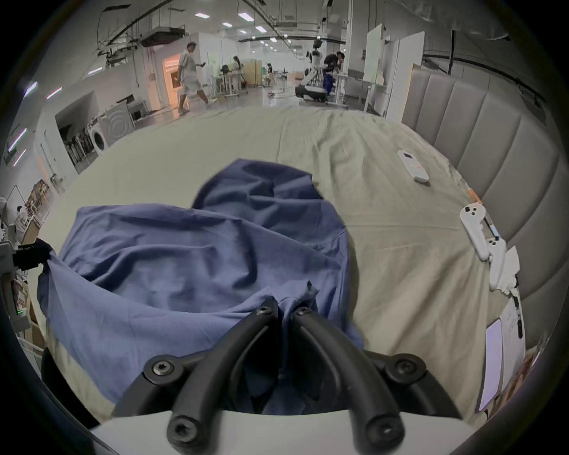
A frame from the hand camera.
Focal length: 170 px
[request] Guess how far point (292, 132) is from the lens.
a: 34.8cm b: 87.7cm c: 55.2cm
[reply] a: 34.8cm
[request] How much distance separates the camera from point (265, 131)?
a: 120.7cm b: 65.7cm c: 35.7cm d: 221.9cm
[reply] c: 35.7cm
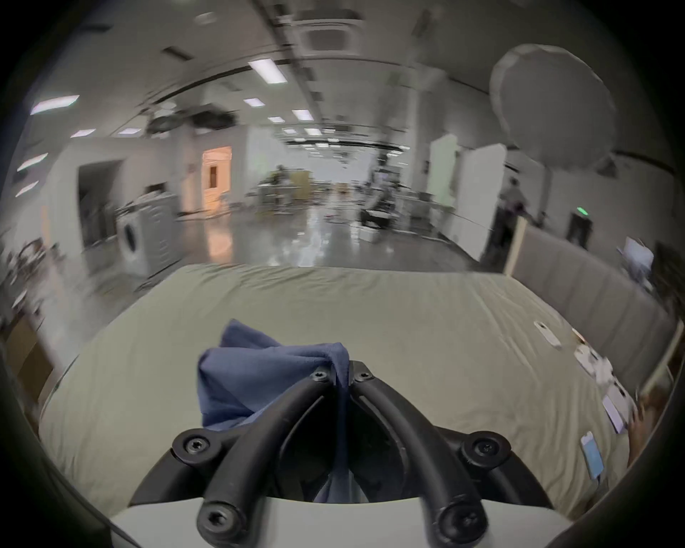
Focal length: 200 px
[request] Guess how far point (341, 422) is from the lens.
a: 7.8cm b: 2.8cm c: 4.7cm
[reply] a: 7.8cm
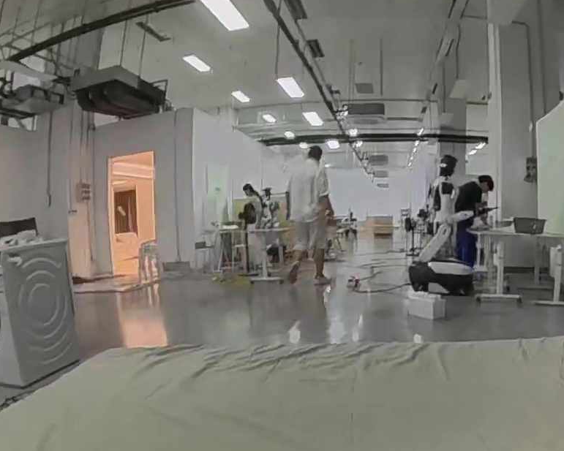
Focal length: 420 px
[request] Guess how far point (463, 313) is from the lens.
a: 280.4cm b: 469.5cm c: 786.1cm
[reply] a: 280.4cm
